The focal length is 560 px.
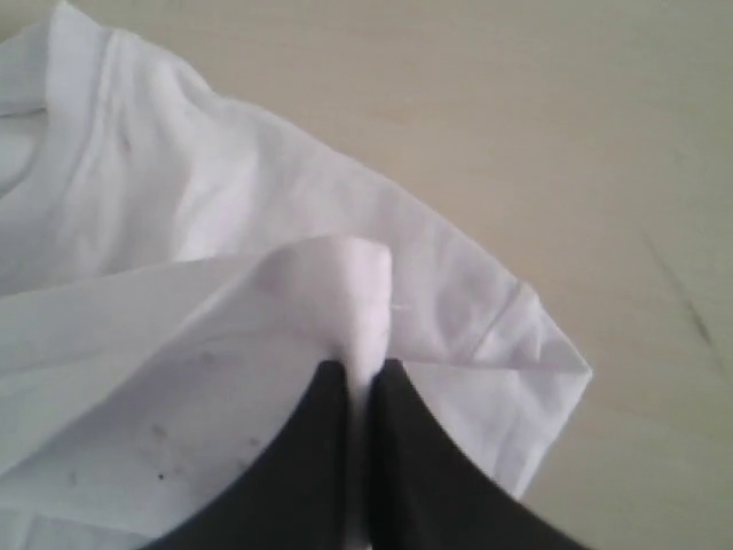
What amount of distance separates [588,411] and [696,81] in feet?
0.335

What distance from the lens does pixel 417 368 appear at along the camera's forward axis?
168mm

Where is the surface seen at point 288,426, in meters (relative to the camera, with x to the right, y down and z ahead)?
(-0.012, 0.027, 0.089)

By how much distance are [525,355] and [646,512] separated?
5.2 cm

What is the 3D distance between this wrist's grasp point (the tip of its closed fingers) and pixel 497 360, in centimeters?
6.0

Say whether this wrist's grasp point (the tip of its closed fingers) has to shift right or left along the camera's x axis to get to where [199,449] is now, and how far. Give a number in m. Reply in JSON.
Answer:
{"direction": "left", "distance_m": 0.045}

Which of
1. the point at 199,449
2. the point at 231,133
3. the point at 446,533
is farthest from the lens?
the point at 231,133

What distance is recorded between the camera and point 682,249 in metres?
0.163

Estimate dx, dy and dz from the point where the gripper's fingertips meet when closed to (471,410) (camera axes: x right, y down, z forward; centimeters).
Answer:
(3.2, 1.4, 4.4)

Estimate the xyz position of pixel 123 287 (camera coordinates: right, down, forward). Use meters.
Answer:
(-0.071, 0.010, 0.168)

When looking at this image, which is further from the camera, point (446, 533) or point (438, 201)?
point (438, 201)

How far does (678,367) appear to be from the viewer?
15.9 cm

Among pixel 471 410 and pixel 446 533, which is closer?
pixel 446 533

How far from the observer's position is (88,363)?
166 mm

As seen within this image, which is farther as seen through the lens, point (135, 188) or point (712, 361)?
point (135, 188)

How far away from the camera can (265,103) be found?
0.612ft

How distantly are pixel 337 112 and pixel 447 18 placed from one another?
4.6cm

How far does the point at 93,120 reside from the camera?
18.0 centimetres

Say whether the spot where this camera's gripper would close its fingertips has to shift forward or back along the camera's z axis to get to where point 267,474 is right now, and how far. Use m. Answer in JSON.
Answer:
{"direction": "back", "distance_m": 0.045}

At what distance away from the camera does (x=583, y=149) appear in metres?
0.170

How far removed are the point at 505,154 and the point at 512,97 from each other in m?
0.018

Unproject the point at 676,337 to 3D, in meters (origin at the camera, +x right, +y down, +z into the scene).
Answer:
(0.088, 0.024, 0.160)

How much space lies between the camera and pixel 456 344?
168 millimetres

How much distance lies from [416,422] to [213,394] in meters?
0.085

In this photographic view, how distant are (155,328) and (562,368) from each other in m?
0.118

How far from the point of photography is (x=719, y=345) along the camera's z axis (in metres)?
0.158

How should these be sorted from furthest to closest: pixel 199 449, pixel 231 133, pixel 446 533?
pixel 231 133, pixel 199 449, pixel 446 533
